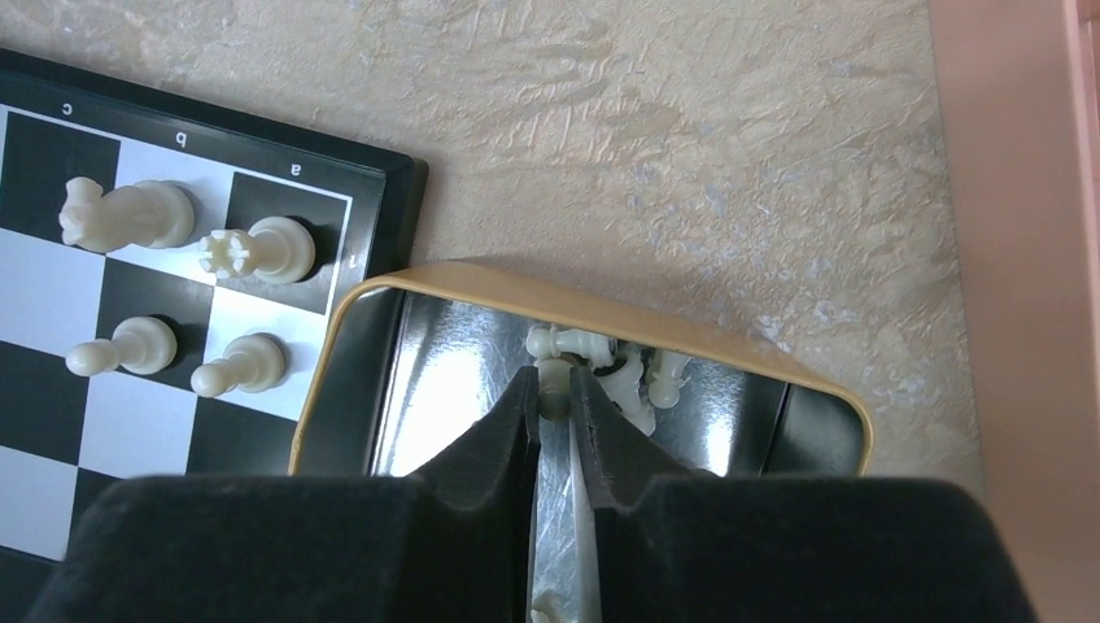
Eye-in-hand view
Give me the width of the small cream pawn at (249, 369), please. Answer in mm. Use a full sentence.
The small cream pawn at (249, 369) is approximately 13 mm in width.
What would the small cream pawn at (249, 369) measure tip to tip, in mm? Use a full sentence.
The object referred to as the small cream pawn at (249, 369) is roughly 23 mm long.
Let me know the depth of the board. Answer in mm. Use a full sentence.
Measured from the camera, the board is 160 mm away.
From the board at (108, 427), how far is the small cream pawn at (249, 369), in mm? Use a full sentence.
distance from the board at (108, 427) to the small cream pawn at (249, 369) is roughly 53 mm
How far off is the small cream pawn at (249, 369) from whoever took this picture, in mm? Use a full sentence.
In this image, the depth of the small cream pawn at (249, 369) is roughly 147 mm.
